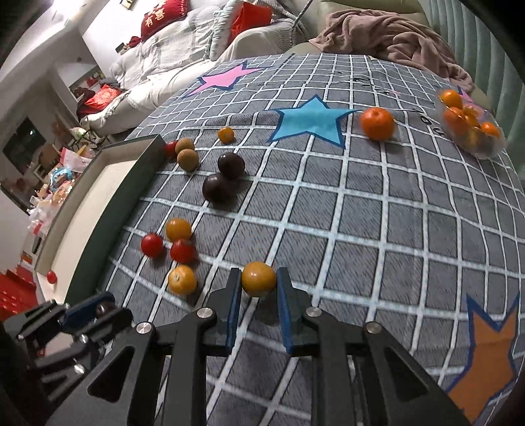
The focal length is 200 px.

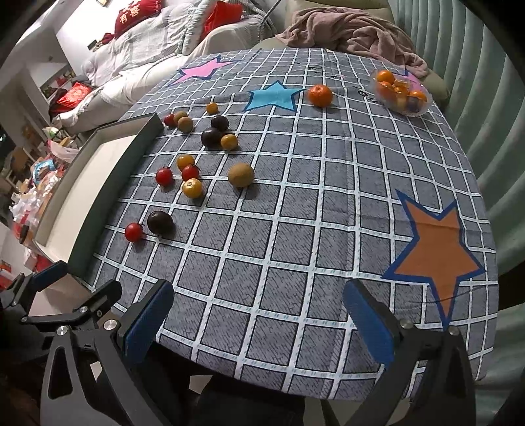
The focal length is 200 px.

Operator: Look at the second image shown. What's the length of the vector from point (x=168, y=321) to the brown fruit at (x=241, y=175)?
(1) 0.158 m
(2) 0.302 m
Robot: (1) 0.158 m
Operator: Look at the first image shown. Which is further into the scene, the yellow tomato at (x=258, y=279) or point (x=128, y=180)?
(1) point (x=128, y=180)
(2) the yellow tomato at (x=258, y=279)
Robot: (1) point (x=128, y=180)
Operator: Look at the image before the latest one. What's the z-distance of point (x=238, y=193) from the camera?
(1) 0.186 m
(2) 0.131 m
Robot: (1) 0.186 m
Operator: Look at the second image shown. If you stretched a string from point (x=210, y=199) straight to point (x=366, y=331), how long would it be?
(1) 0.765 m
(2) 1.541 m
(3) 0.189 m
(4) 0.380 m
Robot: (3) 0.189 m
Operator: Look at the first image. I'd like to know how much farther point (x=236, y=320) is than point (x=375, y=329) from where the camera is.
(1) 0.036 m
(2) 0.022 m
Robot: (2) 0.022 m
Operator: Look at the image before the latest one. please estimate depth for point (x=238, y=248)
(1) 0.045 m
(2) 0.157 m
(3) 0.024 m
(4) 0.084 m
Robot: (2) 0.157 m
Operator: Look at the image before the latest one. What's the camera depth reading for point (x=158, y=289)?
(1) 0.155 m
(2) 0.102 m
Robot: (1) 0.155 m
